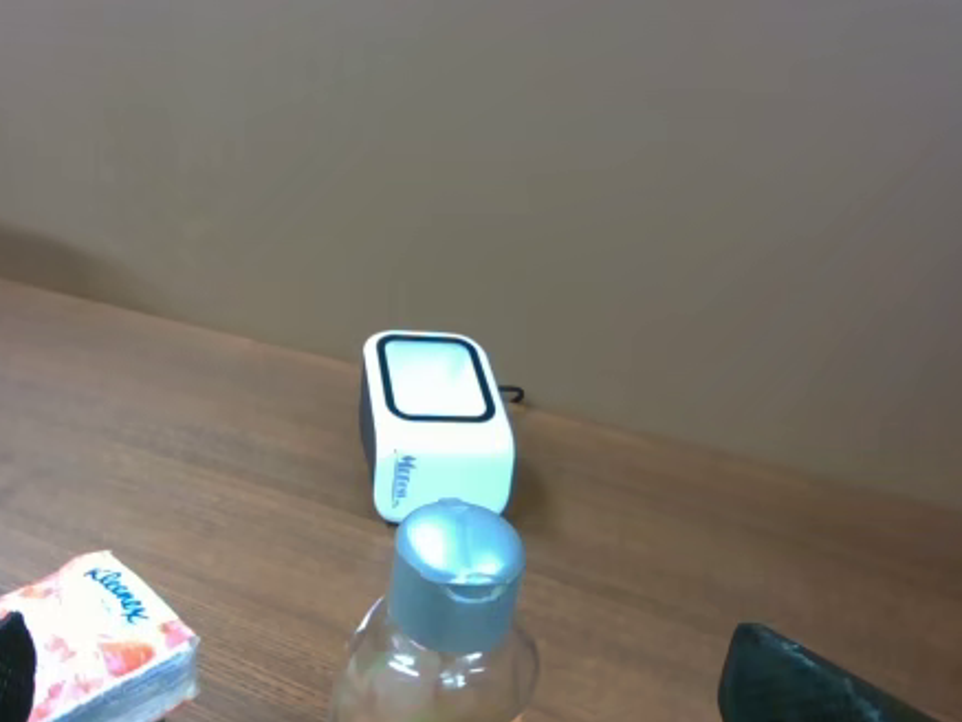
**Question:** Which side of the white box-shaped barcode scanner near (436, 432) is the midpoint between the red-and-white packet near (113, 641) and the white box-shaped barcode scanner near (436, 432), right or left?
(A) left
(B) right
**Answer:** A

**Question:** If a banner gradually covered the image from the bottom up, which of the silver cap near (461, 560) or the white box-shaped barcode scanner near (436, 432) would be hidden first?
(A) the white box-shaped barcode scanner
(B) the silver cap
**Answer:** B

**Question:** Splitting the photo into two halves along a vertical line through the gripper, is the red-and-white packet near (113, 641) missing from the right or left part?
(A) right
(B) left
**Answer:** A

